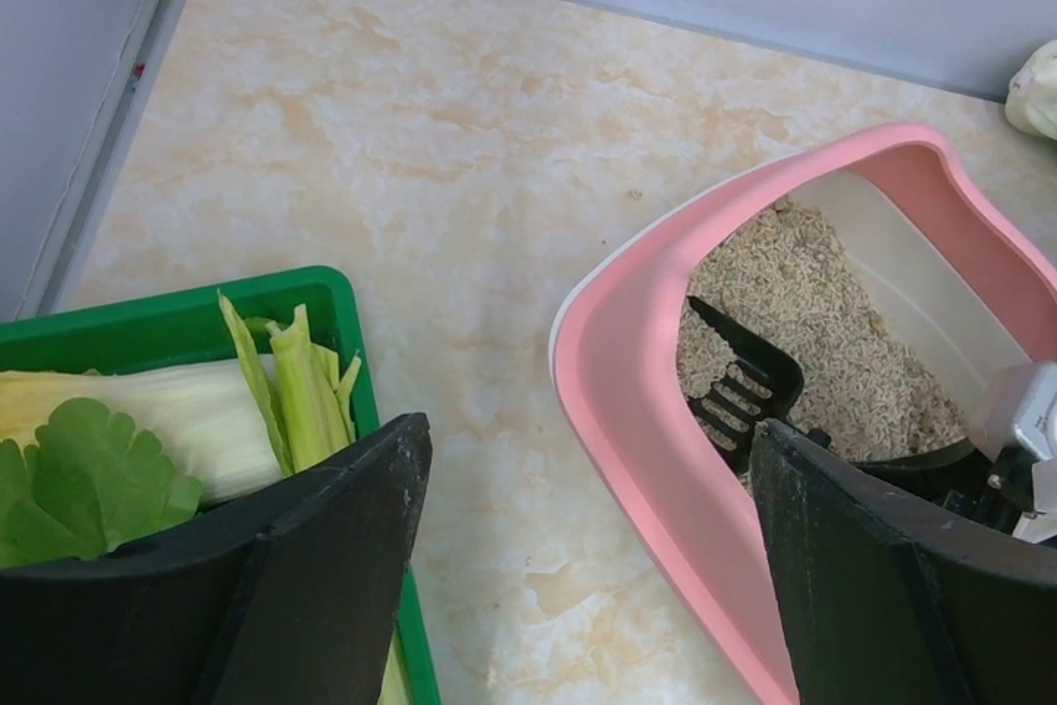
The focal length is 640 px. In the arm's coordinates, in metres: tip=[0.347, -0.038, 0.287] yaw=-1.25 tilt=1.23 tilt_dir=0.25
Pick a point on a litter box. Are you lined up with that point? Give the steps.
Litter box: at (974, 300)
Where the gripper would land if it went straight down: (508, 528)
Gap right in the image ≈ 0.292 m
Gap up in the image ≈ 0.140 m
Image right, in the arm's axes = (cos(yaw), sin(yaw)) = (cos(-1.25), sin(-1.25)) = (0.315, -0.949)
Image up, in the arm's axes = (-sin(yaw), cos(yaw)) = (0.949, 0.315)
Move = gap right × image right + gap up × image up = 0.292 × (0.315, -0.949) + 0.140 × (0.949, 0.315) = (0.225, -0.233) m
Target = tip + move = (0.347, -0.038) + (0.225, -0.233) = (0.572, -0.271) m
Length of the move = √(0.225² + (-0.233)²) = 0.324 m
Lined up (within 0.02 m)? 0.324 ≥ 0.02, so no
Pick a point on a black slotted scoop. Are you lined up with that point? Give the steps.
Black slotted scoop: at (753, 395)
Where the gripper would land if it went straight down: (508, 528)
Gap right in the image ≈ 0.157 m
Gap up in the image ≈ 0.085 m
Image right, in the arm's axes = (cos(yaw), sin(yaw)) = (cos(-1.25), sin(-1.25)) = (0.315, -0.949)
Image up, in the arm's axes = (-sin(yaw), cos(yaw)) = (0.949, 0.315)
Move = gap right × image right + gap up × image up = 0.157 × (0.315, -0.949) + 0.085 × (0.949, 0.315) = (0.130, -0.122) m
Target = tip + move = (0.347, -0.038) + (0.130, -0.122) = (0.477, -0.160) m
Length of the move = √(0.130² + (-0.122)²) = 0.178 m
Lined up (within 0.02 m)? 0.178 ≥ 0.02, so no
